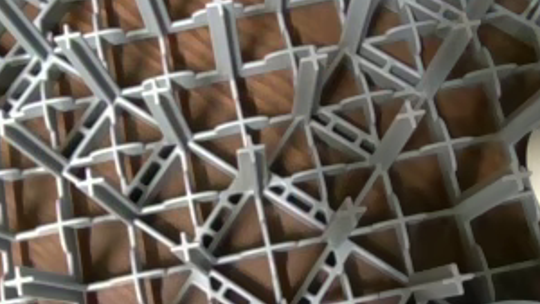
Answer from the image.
What is the depth value of pixel column 240, row 139, in mm? Format: JSON Answer: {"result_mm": 353}
What's the range from the camera to pixel column 200, row 157, in mm? Format: JSON Answer: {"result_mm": 353}
what depth is pixel column 116, row 175 at
Answer in mm. Format: JSON Answer: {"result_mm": 346}
Checking: how far is pixel column 168, row 249 from my camera right now, in mm? Format: JSON Answer: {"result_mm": 337}
